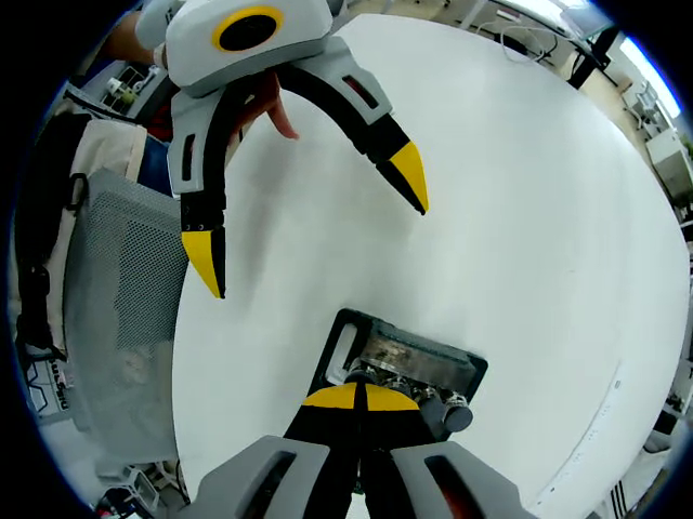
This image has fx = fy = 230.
What's the 3D distance the spot at column 452, row 93 to the spot at column 195, row 372? Tell me briefly.
Answer: About 45.1 cm apart.
How far is the spot at column 410, row 102 away from the spot at column 437, row 416? Tell me briefly.
Answer: Estimated: 29.0 cm.
which one is more distant the spot at column 452, row 93 or the spot at column 437, row 416
Tell me briefly.
Answer: It would be the spot at column 452, row 93.
Depth reading at the spot at column 446, row 239? Tell me briefly.
Answer: About 18.3 cm.
Tell me how far it is between the spot at column 403, row 146 and the spot at column 410, row 111. Tell me briefly.
Answer: It comes to 12.1 cm.
